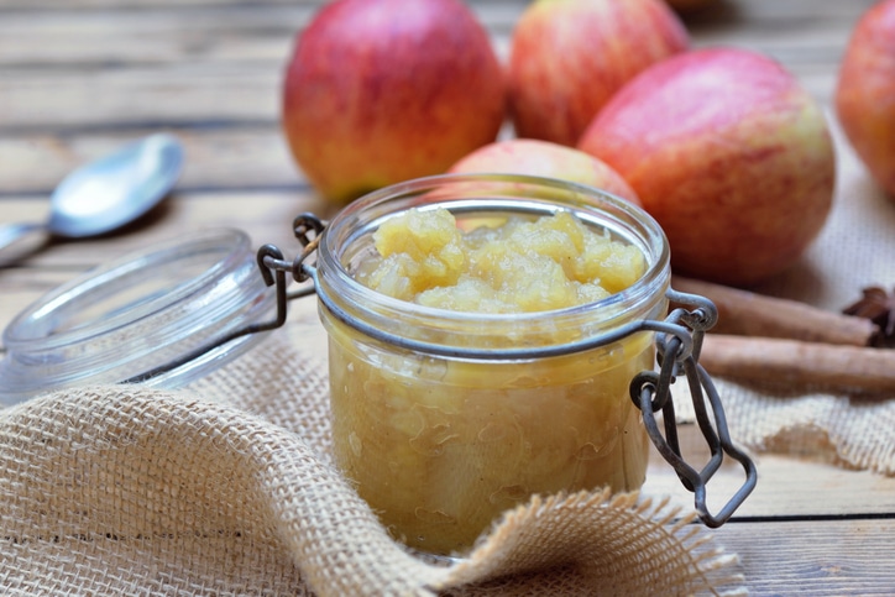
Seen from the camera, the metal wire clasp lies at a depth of 34.7 cm.
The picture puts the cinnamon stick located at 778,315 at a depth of 46.8 cm.
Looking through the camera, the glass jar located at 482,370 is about 34.1 cm away.
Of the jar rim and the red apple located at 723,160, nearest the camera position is the jar rim.
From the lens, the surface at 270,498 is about 36.0 cm away.
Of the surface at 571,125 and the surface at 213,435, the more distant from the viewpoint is the surface at 571,125.
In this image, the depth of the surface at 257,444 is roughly 36.6 cm.
